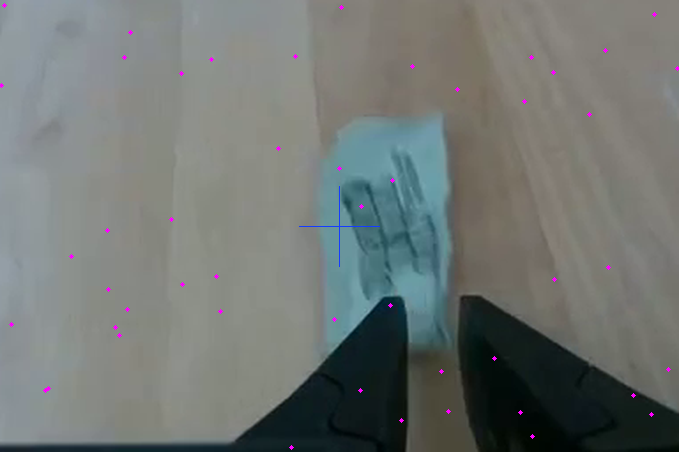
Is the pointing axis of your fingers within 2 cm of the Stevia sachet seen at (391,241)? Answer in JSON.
{"result": true}
